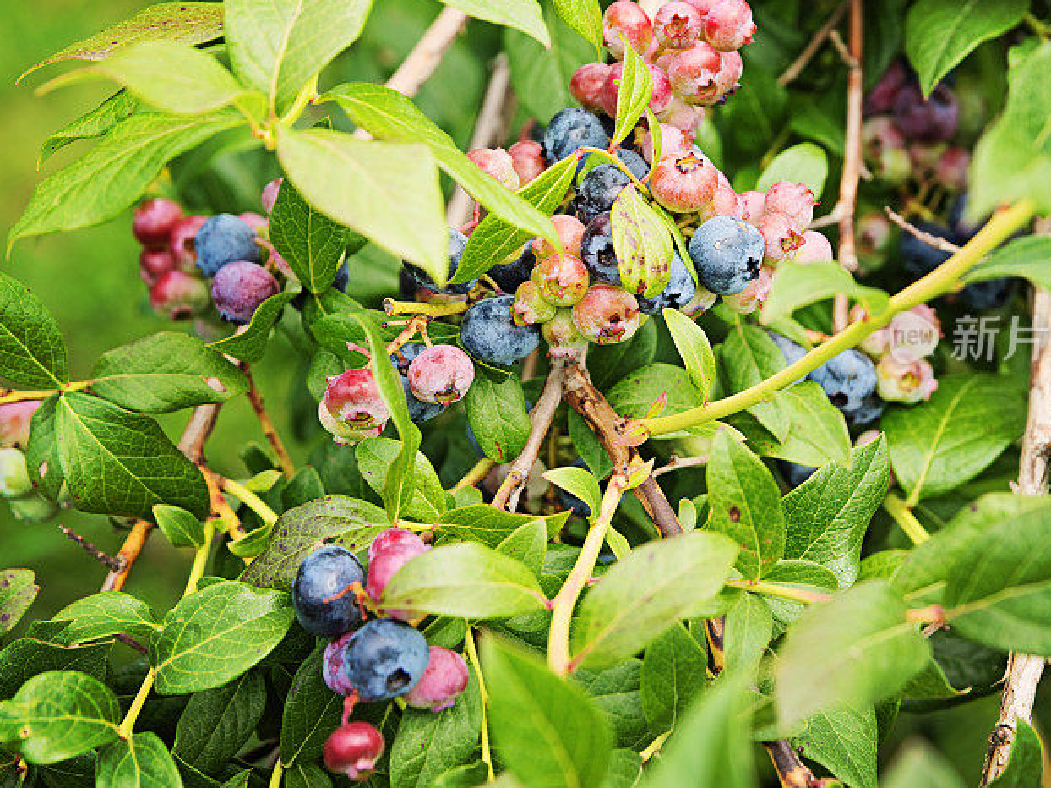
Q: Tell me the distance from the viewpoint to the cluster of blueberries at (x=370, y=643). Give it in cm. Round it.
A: It's about 22 centimetres away.
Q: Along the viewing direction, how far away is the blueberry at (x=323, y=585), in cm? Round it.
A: Its depth is about 23 centimetres.
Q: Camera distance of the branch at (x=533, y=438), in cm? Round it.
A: Roughly 27 centimetres.
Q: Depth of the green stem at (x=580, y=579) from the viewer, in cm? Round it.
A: The camera is 22 centimetres from the green stem at (x=580, y=579).
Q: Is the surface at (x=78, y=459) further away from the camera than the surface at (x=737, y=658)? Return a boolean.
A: true
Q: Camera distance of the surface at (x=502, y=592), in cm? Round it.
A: 21 centimetres or so.
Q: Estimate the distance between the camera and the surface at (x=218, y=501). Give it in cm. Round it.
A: Roughly 30 centimetres.
